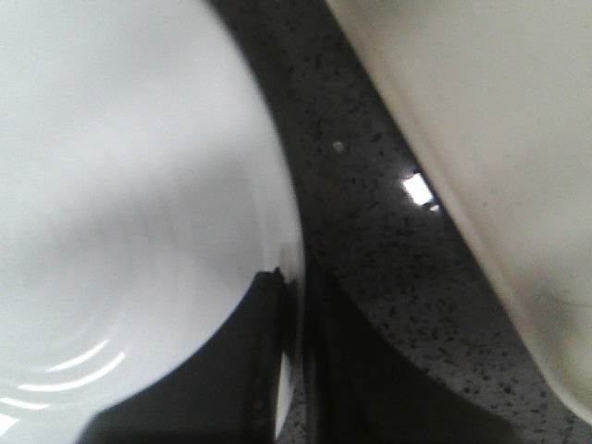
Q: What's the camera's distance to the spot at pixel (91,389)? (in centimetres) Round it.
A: around 15 centimetres
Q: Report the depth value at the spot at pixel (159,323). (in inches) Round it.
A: around 6 inches
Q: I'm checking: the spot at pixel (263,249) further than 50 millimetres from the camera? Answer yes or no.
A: yes
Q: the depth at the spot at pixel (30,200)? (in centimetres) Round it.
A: around 14 centimetres
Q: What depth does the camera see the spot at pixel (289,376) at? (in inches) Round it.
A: around 5 inches
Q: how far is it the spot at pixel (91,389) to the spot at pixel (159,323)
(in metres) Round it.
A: around 0.03 metres
